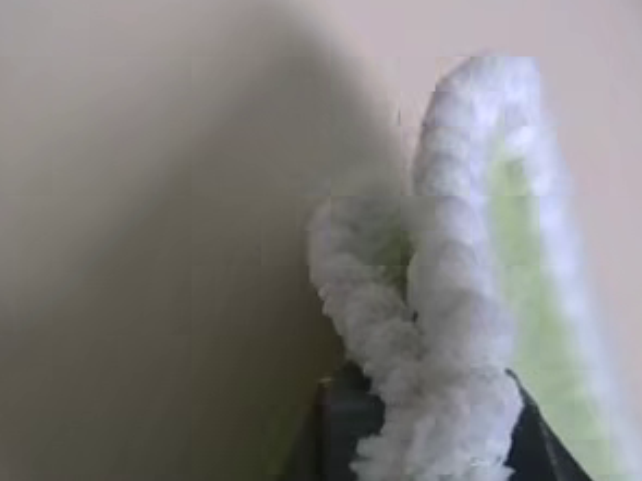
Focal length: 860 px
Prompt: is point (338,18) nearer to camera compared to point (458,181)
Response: nope

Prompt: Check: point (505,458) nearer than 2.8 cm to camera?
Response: nope

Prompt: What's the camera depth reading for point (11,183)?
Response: 9.1 cm

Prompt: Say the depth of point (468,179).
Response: 9.2 cm

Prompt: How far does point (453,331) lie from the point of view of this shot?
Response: 7.2 cm

